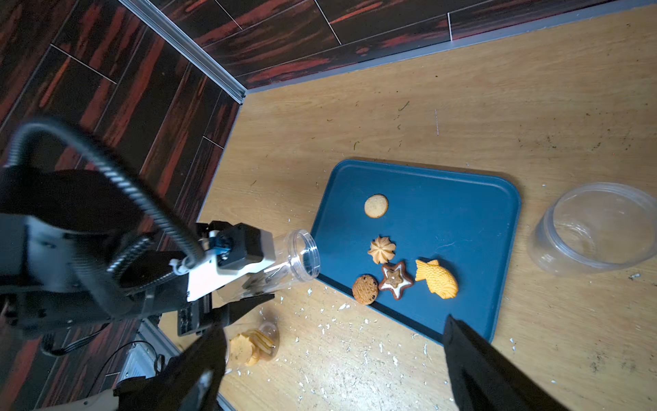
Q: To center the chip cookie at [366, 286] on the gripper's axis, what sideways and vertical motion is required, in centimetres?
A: You'd move 5.0 cm right and 17.8 cm down.
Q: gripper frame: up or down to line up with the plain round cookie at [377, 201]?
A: Go down.
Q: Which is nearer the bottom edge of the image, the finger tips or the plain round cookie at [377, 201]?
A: The finger tips are nearer the bottom of the image than the plain round cookie at [377, 201].
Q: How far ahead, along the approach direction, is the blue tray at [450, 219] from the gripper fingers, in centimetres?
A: 23.1 cm forward.
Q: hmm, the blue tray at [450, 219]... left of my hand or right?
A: Pretty sure it's right.
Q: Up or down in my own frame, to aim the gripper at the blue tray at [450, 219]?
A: The gripper should go down.
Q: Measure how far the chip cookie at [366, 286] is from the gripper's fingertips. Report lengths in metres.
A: It's 0.275 m.
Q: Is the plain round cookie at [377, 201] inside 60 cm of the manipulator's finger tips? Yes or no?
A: Yes
